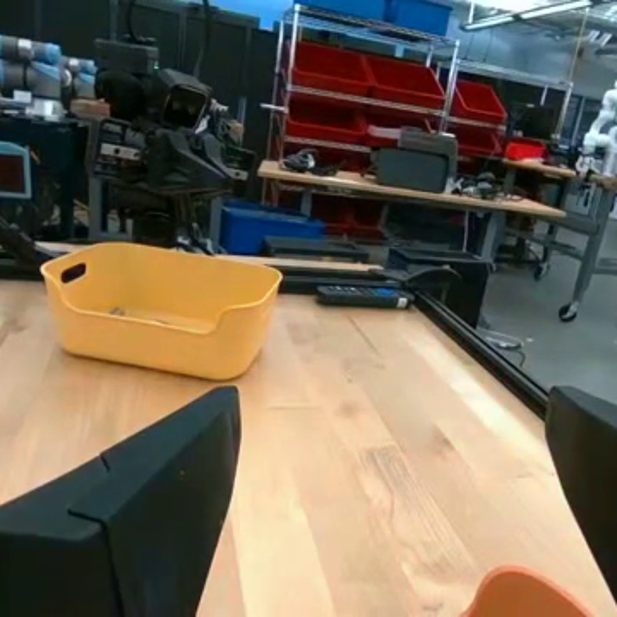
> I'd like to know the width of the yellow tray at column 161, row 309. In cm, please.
The true width of the yellow tray at column 161, row 309 is 19.2 cm.
